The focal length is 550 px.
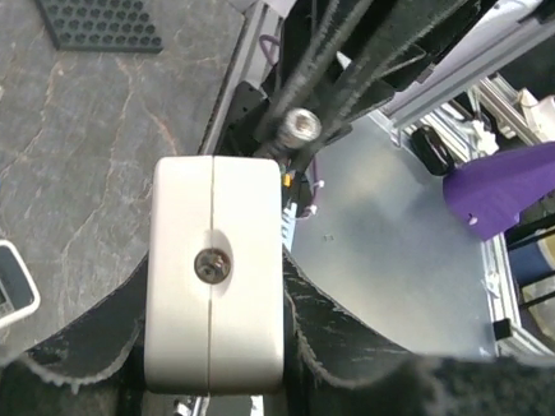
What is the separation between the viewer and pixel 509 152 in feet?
2.901

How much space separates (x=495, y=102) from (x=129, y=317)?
1.376 m

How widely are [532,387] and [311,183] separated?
631 mm

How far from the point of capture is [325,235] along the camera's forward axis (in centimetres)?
64.1

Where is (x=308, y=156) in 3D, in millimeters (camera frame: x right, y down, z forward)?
(10, -17, 184)

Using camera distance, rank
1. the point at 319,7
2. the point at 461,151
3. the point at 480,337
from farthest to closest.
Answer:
the point at 461,151 > the point at 480,337 > the point at 319,7

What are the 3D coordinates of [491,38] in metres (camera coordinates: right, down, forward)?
(0.300, -0.240, 0.790)

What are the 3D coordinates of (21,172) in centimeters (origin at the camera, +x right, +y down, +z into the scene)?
(-19.6, -2.7, 40.2)

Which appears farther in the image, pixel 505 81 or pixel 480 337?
pixel 505 81

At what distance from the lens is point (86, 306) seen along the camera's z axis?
1.294 ft

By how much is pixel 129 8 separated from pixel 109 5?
0.083 feet

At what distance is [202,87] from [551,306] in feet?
8.336

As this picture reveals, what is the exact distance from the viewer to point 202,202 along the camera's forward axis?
78mm

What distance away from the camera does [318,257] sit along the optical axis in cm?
61.2

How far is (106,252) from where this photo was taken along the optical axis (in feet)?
1.402

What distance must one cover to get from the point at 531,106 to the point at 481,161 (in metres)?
0.606

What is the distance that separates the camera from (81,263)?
407mm

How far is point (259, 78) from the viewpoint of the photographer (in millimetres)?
698

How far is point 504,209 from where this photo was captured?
2.898 feet

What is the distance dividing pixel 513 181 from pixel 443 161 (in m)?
0.114

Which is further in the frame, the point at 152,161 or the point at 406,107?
the point at 406,107

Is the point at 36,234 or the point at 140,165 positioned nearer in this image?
the point at 36,234

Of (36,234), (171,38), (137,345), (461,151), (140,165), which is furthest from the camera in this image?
(461,151)
